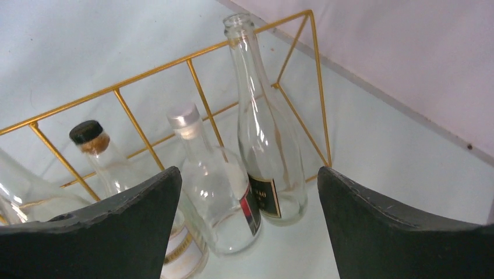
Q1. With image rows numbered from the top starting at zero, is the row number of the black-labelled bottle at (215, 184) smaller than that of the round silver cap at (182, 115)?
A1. no

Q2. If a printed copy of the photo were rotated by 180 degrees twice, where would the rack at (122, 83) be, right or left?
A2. left

